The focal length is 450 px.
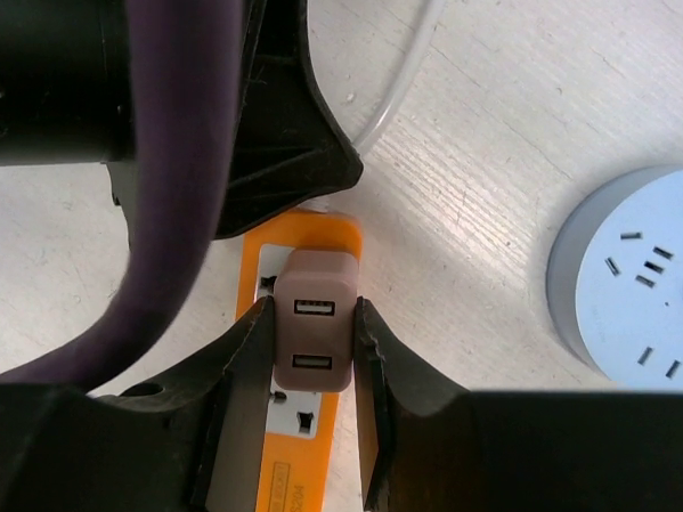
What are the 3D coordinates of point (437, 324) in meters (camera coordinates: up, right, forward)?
(-0.033, 0.046, 0.215)

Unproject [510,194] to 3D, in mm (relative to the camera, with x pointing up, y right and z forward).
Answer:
(28, 77, 204)

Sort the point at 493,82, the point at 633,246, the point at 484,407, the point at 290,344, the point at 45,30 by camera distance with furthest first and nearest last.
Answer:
the point at 493,82 → the point at 633,246 → the point at 290,344 → the point at 45,30 → the point at 484,407

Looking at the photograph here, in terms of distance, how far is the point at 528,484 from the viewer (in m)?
0.030

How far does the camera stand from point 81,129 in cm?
9.7

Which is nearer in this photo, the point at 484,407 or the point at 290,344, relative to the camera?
the point at 484,407

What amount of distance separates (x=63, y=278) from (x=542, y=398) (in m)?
0.246

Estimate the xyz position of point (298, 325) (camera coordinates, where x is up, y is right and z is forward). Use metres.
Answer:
(-0.022, -0.014, 0.141)

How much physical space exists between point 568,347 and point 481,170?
0.094m

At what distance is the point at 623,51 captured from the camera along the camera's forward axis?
192 millimetres

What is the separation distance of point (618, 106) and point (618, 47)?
0.080 ft

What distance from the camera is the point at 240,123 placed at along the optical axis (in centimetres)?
13.2

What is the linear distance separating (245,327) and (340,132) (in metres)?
0.081

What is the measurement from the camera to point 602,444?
0.105ft

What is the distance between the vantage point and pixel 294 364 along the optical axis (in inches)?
5.72

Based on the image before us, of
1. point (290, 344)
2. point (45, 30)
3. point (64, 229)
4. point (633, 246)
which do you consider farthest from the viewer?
point (64, 229)

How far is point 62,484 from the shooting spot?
0.036 meters

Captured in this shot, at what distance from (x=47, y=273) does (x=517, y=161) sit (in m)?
0.236

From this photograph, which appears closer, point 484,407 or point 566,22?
point 484,407

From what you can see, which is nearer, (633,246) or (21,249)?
(633,246)

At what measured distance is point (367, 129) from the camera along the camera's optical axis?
203 millimetres

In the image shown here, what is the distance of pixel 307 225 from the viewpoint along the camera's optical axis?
185 millimetres

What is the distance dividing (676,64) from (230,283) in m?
0.220
